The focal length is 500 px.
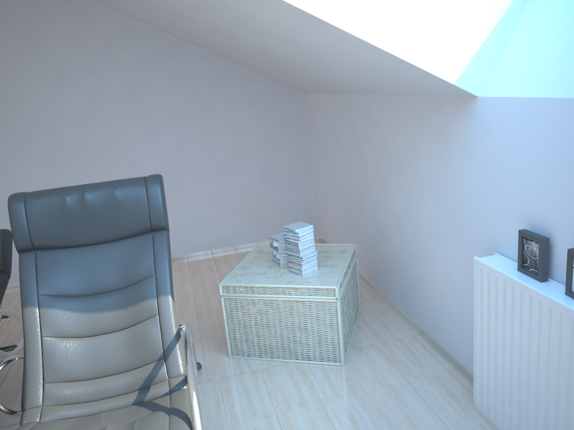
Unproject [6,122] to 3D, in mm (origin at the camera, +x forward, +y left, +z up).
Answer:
(4406, 2487, 817)

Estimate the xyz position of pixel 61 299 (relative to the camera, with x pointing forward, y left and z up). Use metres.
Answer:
(2.34, 1.06, -0.40)

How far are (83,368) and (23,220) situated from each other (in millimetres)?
760

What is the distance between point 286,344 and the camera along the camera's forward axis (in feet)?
9.87

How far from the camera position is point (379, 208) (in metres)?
3.57

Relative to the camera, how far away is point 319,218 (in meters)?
5.14

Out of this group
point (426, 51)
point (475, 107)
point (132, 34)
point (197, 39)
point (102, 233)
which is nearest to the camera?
point (426, 51)

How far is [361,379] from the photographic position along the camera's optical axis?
2.79 metres

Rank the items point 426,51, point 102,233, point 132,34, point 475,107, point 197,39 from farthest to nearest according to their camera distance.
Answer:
1. point 132,34
2. point 197,39
3. point 102,233
4. point 475,107
5. point 426,51

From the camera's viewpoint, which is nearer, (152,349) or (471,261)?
(152,349)

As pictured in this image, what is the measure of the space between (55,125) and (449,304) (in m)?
3.71

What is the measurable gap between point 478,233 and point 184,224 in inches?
128

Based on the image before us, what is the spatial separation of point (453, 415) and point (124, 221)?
1888mm

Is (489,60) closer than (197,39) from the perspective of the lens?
Yes

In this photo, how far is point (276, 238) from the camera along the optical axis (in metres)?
3.21

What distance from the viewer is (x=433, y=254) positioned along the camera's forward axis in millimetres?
2905

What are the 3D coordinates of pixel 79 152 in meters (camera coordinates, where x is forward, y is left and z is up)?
(4.61, 1.92, 0.58)

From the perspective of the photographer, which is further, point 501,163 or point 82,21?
point 82,21

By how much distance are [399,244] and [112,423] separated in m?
2.09

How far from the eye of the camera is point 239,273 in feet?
10.4

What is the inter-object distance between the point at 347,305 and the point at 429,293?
51 centimetres

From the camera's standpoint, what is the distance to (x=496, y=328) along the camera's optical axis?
2191 millimetres

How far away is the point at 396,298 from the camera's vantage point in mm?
3537
